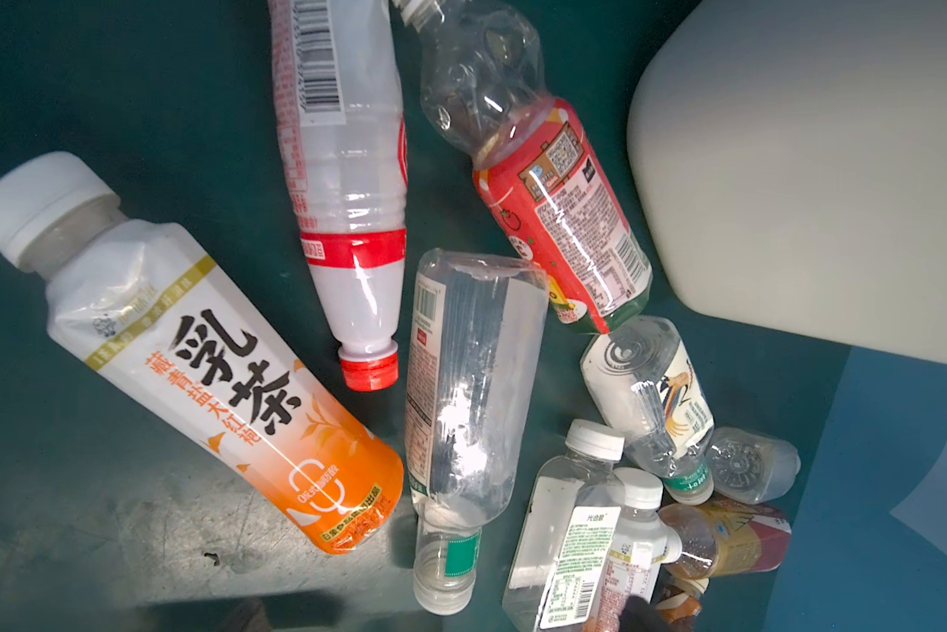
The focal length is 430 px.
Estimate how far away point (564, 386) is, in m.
0.34
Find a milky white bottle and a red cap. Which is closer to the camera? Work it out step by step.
Milky white bottle: at (331, 46), depth ~ 15.7 cm
Red cap: at (370, 375), depth ~ 21.8 cm
Comparison: 15.7 < 21.8
Answer: milky white bottle
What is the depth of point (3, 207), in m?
0.14
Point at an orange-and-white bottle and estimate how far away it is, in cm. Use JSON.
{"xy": [147, 310], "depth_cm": 15.3}
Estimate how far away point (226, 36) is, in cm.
18.5
